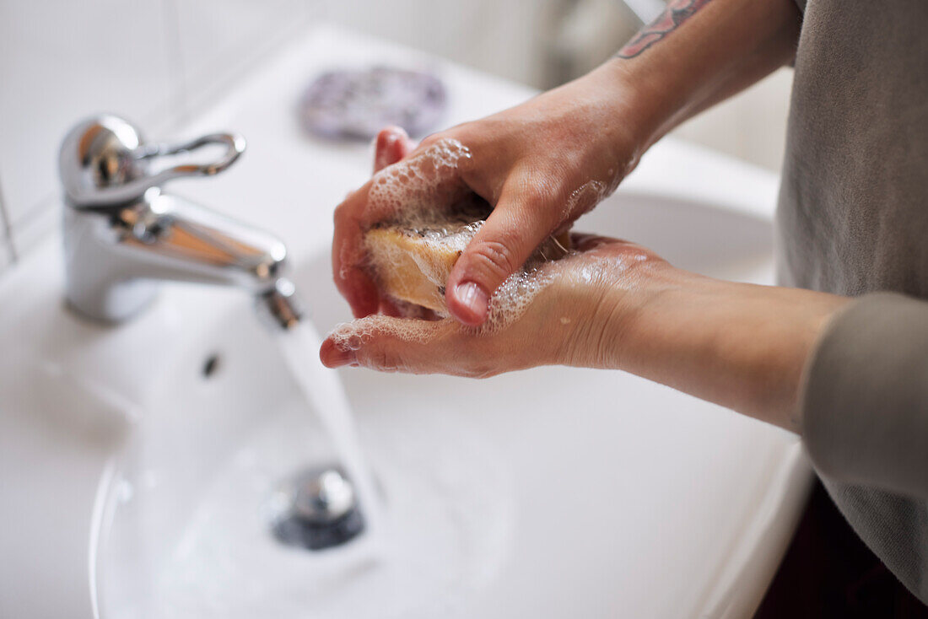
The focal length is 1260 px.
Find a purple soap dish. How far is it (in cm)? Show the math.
Location: (372, 102)
Opposite edges: (299, 108), (446, 96)
Apparent size = √((446 − 299)² + (108 − 96)²) = 147 px
Physical size ≈ 11.0 cm
Distance from the camera = focal length × physical size / apparent size = 1260 × 11.0 / 147 = 94.3 cm
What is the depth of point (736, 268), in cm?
93.6
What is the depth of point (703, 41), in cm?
65.7
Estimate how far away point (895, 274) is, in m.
0.566
